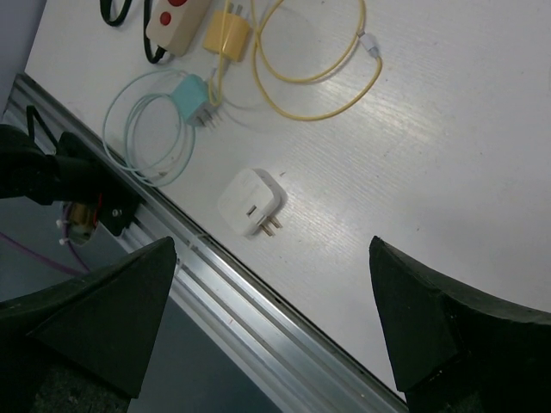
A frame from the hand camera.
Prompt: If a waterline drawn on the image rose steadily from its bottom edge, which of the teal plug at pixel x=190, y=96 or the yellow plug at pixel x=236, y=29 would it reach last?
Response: the yellow plug

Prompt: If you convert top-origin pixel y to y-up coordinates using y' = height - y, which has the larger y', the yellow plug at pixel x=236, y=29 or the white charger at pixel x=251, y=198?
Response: the yellow plug

